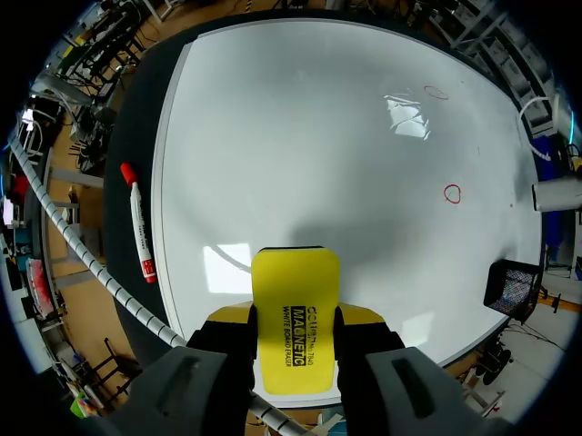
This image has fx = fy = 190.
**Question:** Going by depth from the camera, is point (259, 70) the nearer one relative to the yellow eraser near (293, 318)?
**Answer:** No

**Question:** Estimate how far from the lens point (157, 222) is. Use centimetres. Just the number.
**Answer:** 17.3

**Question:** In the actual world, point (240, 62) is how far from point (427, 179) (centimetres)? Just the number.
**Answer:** 27.3

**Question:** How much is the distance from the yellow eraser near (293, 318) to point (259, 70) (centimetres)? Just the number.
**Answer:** 25.4

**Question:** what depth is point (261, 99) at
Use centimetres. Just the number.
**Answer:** 17.6

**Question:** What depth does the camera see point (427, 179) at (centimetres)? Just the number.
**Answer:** 17.6

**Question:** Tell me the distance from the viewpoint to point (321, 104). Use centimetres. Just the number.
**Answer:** 17.6

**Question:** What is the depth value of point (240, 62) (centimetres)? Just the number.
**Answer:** 17.6

